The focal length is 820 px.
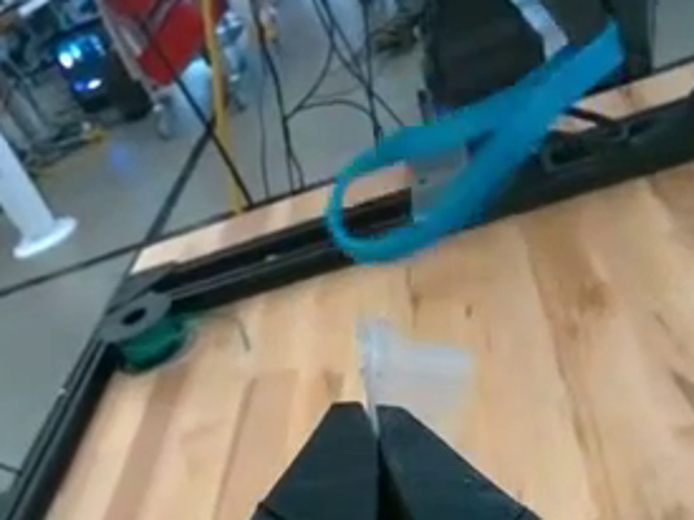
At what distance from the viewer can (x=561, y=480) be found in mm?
419

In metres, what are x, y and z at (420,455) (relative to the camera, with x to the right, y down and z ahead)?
(0.008, 0.021, 0.087)

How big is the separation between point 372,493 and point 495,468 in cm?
38.4

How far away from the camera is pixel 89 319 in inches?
104.07

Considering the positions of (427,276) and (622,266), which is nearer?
(622,266)

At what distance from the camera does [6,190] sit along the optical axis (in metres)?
3.360

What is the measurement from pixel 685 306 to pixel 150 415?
0.381 metres

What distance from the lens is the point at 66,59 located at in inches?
158.46

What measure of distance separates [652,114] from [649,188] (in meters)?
0.076

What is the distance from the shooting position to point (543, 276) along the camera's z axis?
1.894ft

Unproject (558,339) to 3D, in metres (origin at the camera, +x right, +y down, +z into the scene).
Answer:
(0.131, 0.050, 0.515)

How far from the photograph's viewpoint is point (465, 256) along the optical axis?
639 mm

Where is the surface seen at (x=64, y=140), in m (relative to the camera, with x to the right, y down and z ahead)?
(-1.493, -0.629, 4.260)

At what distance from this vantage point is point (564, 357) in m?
0.499

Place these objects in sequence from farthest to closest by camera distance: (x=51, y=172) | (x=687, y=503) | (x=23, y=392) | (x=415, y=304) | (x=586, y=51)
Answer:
(x=51, y=172) > (x=23, y=392) > (x=415, y=304) > (x=687, y=503) > (x=586, y=51)

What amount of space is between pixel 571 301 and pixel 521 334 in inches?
1.63

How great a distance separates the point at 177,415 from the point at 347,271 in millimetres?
187

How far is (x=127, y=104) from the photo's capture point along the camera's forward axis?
4157mm

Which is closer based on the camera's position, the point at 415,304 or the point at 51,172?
the point at 415,304

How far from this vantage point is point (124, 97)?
411.1 cm

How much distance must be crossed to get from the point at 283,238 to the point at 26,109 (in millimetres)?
3728

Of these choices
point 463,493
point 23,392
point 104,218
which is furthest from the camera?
point 104,218

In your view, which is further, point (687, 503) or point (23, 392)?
point (23, 392)
